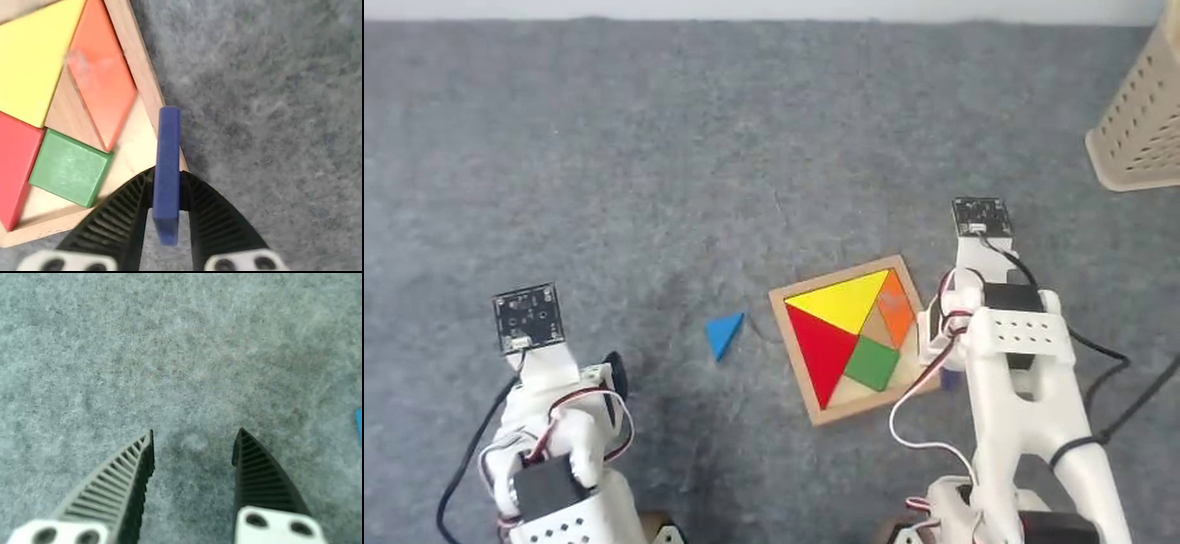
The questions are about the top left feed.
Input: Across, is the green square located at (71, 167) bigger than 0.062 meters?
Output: no
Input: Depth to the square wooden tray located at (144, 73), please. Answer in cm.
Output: I'd say 12.7 centimeters.
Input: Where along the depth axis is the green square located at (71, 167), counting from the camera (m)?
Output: That's 0.142 meters.
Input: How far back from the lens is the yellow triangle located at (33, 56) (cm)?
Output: Around 12.7 centimeters.
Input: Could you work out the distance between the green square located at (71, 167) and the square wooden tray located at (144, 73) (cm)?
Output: It comes to 6.6 centimeters.
